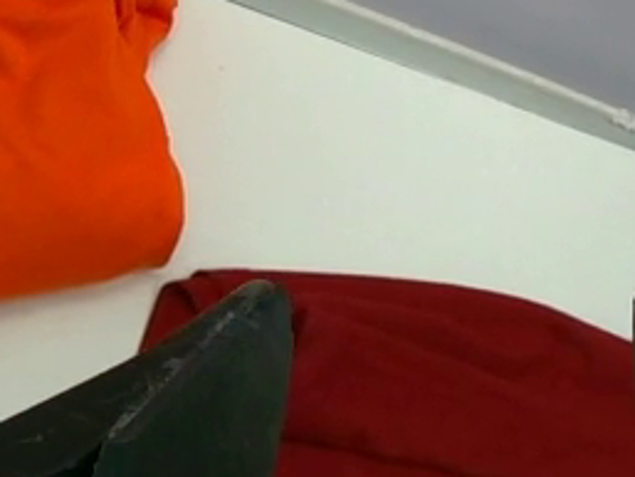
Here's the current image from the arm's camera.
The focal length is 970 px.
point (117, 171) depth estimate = 43.8 cm
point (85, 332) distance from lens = 46.0 cm
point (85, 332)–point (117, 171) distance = 7.6 cm
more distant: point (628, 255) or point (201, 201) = point (628, 255)
